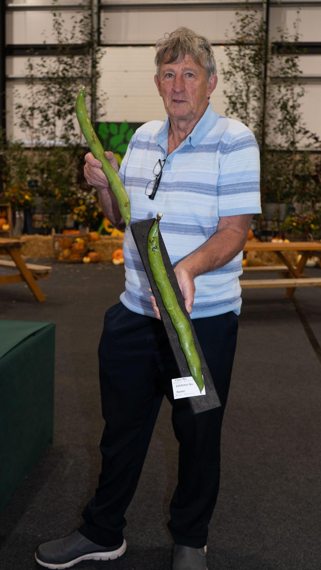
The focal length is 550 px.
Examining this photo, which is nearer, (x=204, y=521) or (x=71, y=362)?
(x=204, y=521)

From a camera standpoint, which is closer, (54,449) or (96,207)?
(54,449)

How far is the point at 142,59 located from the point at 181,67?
30.0 feet

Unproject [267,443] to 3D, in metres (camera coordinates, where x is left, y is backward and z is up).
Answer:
(-0.45, -2.34, -0.66)

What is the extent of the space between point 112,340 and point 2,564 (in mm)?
719

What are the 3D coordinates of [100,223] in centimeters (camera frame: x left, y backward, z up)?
(100, -928, 103)

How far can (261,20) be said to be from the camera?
9.30 m

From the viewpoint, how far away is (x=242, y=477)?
2.07 meters

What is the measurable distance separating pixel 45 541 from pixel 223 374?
0.78m

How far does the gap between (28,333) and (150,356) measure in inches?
28.9

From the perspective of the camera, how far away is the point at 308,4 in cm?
973

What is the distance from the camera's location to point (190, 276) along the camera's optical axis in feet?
3.38

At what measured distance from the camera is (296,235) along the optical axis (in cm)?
871

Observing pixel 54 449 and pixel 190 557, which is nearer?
pixel 190 557

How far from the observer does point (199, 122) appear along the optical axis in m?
1.33

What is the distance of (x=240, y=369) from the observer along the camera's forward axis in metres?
3.30

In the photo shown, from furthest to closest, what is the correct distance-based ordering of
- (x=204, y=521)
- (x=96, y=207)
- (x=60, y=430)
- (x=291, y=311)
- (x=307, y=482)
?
(x=96, y=207) > (x=291, y=311) > (x=60, y=430) > (x=307, y=482) > (x=204, y=521)

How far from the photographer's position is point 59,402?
8.97 ft

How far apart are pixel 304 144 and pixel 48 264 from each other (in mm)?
5243

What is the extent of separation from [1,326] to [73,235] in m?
5.98

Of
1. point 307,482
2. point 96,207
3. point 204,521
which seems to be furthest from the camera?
point 96,207

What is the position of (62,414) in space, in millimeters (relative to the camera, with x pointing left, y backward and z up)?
(456, -2607, -600)

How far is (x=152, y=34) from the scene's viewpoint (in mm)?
10026
